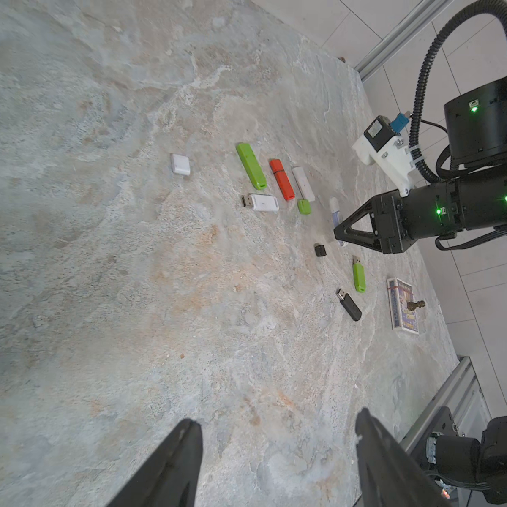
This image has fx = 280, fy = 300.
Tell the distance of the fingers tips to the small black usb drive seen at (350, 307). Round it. 33 centimetres.
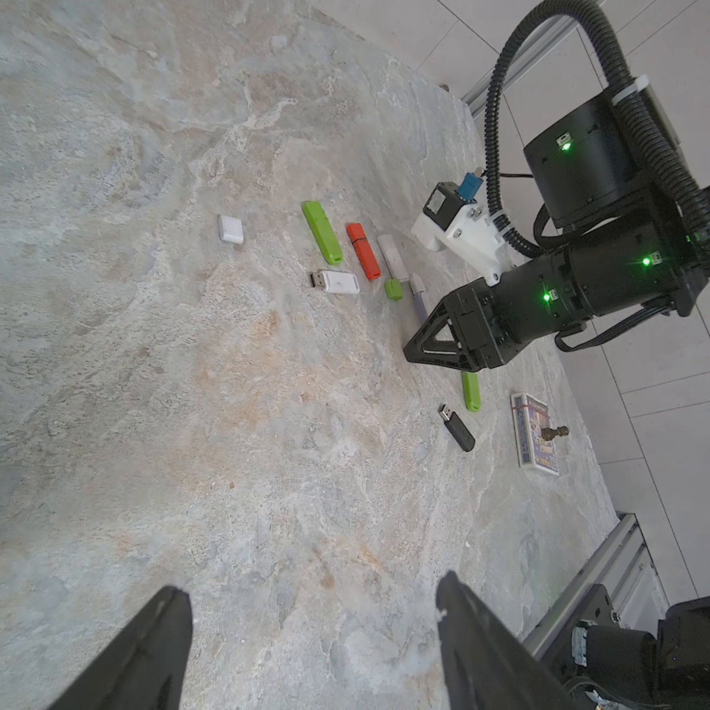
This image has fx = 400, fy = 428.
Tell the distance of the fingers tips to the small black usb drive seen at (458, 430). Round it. 34 centimetres.
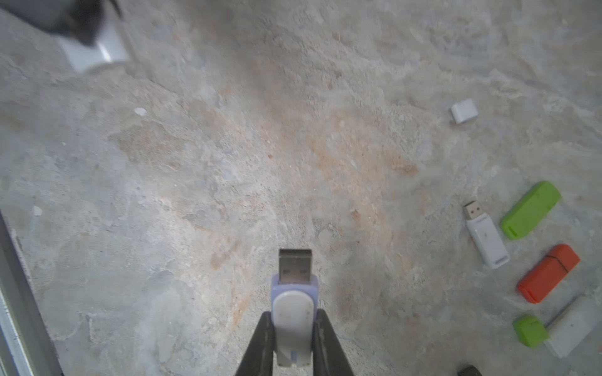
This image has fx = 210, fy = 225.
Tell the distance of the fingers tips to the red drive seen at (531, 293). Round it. 22 centimetres.
